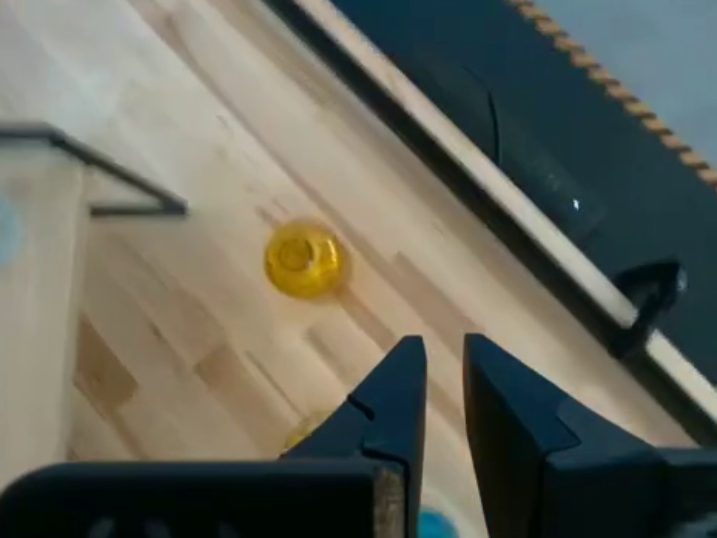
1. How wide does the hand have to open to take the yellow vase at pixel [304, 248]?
roughly 5.9 centimetres
